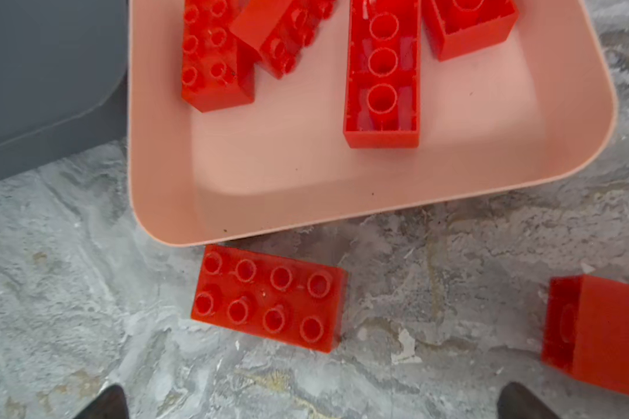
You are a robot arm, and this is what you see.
[request] Which image direction, left or right, takes a centred tool away from the red lego at (470, 10)?
[reply] Left
[request] Would cropping away the right half of the photo leave the red lego at (470, 10) in it?
[reply] No
